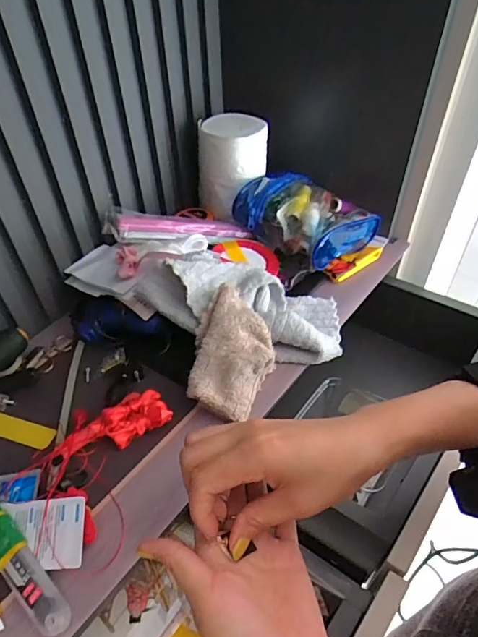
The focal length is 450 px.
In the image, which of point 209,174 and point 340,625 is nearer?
point 340,625

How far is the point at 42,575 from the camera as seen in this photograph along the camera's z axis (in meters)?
0.312

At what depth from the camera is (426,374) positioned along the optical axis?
67.5 cm

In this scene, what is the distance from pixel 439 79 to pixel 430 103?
26mm

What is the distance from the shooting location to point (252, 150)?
1.930 ft

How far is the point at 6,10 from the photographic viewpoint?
15.70 inches

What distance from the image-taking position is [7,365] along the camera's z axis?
1.592ft

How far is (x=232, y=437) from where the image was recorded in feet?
0.900

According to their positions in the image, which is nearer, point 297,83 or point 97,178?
point 97,178

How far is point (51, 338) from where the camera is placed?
1.707ft

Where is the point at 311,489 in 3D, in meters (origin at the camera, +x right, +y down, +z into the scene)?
(0.043, 0.103, 0.260)

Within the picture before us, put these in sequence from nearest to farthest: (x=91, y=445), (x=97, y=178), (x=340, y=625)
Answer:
1. (x=340, y=625)
2. (x=91, y=445)
3. (x=97, y=178)

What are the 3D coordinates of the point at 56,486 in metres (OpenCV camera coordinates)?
(-0.162, 0.149, 0.374)

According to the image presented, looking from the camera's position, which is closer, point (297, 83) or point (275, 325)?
point (275, 325)

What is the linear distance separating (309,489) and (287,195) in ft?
1.378

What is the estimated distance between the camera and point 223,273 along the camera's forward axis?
0.489 meters

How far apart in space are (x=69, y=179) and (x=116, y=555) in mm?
392

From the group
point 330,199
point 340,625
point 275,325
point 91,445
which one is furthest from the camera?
point 330,199

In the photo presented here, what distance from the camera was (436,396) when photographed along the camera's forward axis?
0.317 metres

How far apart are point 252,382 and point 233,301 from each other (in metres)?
0.086

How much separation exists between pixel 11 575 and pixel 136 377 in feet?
0.702

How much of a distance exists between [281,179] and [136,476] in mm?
399

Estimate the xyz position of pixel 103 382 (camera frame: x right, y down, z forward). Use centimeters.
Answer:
(-14.4, 7.0, 46.8)
